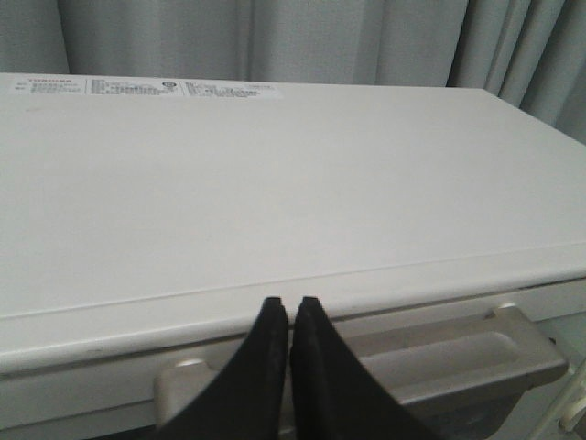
The camera is separated from the surface at [133, 236] by 6.1 inches.
The surface at [329, 266] lies at roughly 6.1 inches from the camera.
In this image, the surface at [530, 71] is behind the surface at [68, 381] by roughly 16.4 inches.
The image puts the surface at [544, 299] at a depth of 7.0 inches.
